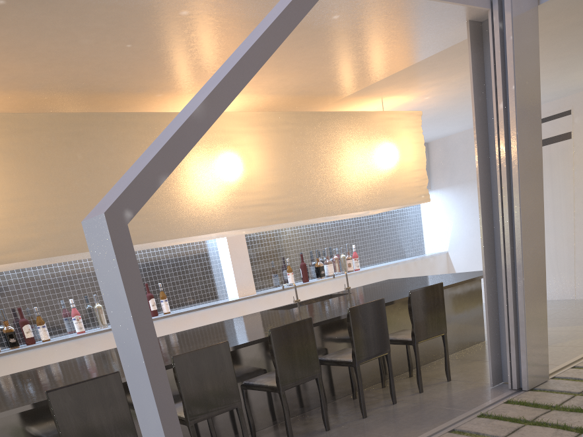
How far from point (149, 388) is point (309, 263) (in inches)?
148

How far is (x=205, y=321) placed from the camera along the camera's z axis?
3176mm

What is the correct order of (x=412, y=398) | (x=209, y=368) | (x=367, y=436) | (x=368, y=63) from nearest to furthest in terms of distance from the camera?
(x=209, y=368)
(x=367, y=436)
(x=412, y=398)
(x=368, y=63)

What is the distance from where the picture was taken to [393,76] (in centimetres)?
258

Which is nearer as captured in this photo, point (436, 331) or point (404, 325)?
point (436, 331)

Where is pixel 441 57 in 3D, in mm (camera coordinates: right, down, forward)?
(577, -570, 2449)

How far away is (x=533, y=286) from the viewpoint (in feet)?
6.43

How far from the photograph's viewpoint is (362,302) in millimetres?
2419

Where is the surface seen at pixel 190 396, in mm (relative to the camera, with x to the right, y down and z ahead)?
(-300, 491, 1535)

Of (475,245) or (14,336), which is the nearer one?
(14,336)

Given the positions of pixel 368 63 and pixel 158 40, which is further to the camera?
pixel 368 63

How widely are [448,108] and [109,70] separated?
6.94 ft

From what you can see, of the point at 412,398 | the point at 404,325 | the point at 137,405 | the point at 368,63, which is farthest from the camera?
the point at 404,325

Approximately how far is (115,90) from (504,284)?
1470mm

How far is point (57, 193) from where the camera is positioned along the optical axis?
192cm

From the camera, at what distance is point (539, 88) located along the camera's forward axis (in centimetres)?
204

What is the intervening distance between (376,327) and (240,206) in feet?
2.39

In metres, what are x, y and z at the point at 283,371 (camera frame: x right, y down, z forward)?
(-0.03, 0.47, 1.75)

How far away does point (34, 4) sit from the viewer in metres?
1.45

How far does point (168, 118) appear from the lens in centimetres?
220

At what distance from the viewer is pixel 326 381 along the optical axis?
221 centimetres

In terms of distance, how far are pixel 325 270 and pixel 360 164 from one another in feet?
4.37

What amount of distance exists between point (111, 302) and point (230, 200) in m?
2.07
